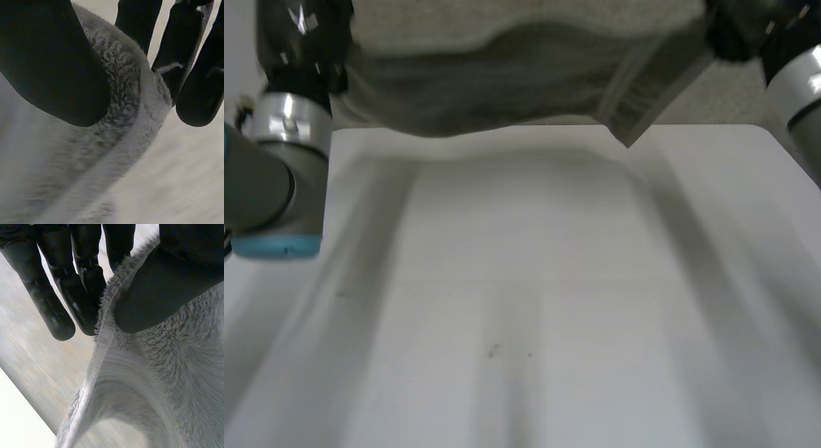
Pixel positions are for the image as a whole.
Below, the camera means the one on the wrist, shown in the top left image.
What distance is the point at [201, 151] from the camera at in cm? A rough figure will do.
The point at [201, 151] sits about 56 cm away.
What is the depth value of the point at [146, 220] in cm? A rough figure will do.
Its depth is about 53 cm.
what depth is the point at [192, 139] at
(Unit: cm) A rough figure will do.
Approximately 57 cm.
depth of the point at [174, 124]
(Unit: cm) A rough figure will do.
Approximately 59 cm.
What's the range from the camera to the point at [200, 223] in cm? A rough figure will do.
Depth: 51 cm.
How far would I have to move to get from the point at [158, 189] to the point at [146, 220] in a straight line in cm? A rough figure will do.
My estimate is 6 cm.
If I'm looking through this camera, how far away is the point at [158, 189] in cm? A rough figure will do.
It's 54 cm away.
